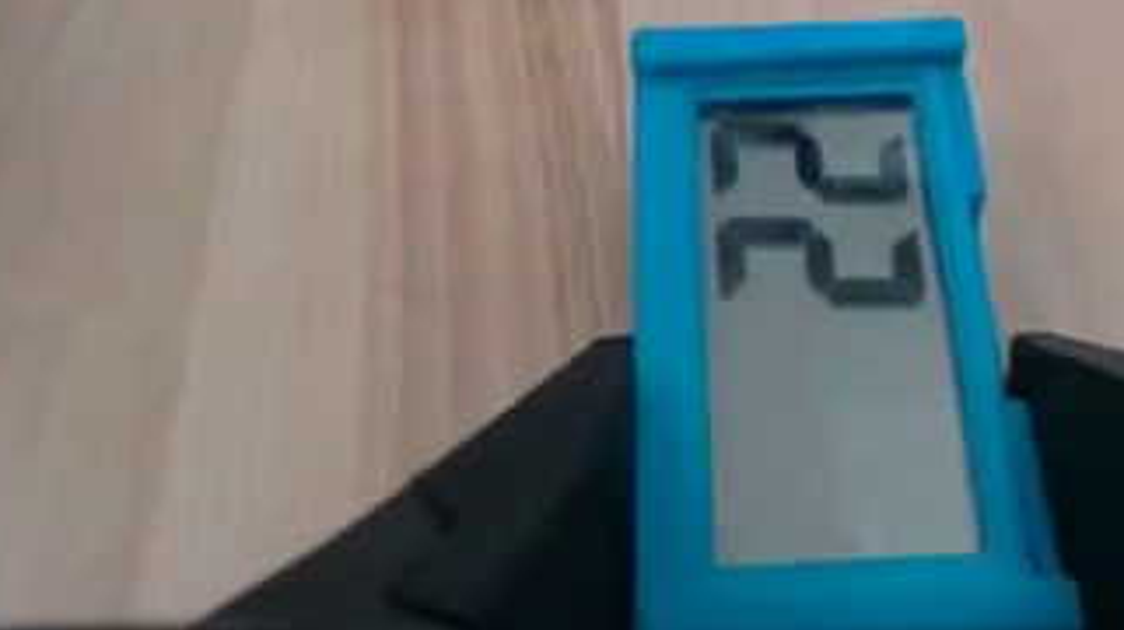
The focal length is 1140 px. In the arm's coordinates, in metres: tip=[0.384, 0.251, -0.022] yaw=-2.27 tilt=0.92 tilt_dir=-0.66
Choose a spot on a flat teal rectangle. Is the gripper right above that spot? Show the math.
Flat teal rectangle: at (821, 344)
Spot straight below the gripper: (844, 393)
Error right in the image ≈ -0.003 m
Error up in the image ≈ 0.000 m
Image right, in the arm's axes = (cos(yaw), sin(yaw)) = (cos(-2.27), sin(-2.27)) = (-0.644, -0.765)
Image up, in the arm's axes = (-sin(yaw), cos(yaw)) = (0.765, -0.644)
Move = error right * image right + error up * image up = -0.003 * (-0.644, -0.765) + 0.000 * (0.765, -0.644) = (0.002, 0.002) m
New position = tip + move = (0.384, 0.251) + (0.002, 0.002) = (0.386, 0.253) m
Length of the move = sqrt(0.002^2 + 0.002^2) = 0.003 m
Lined up (within 0.02 m)? 0.003 < 0.02, so yes
